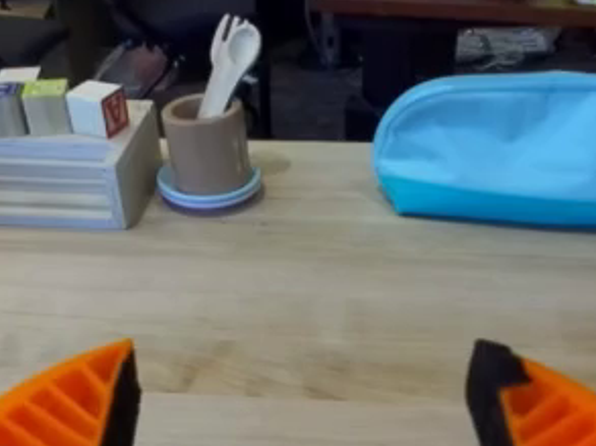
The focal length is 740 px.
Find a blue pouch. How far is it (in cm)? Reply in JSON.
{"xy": [558, 147], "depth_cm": 50.4}
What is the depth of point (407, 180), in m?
0.532
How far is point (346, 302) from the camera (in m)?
0.467
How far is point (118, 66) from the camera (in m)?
2.698
